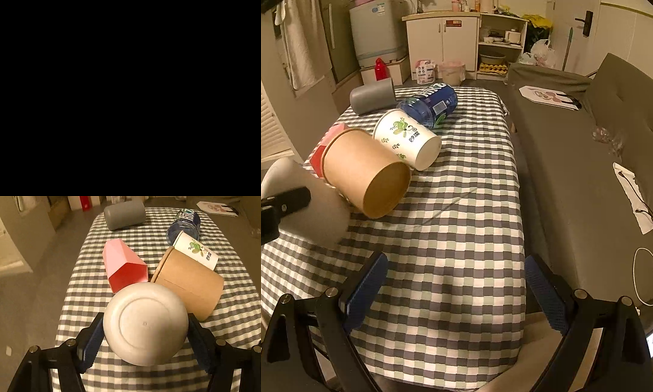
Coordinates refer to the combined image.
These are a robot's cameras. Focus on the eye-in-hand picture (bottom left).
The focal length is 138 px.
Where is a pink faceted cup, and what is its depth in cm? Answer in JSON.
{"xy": [123, 265], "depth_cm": 18.5}
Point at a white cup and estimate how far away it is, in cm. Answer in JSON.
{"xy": [145, 323], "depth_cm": 8.9}
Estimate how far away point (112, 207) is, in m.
0.312
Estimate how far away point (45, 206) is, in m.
1.025
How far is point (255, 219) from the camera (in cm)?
73.7
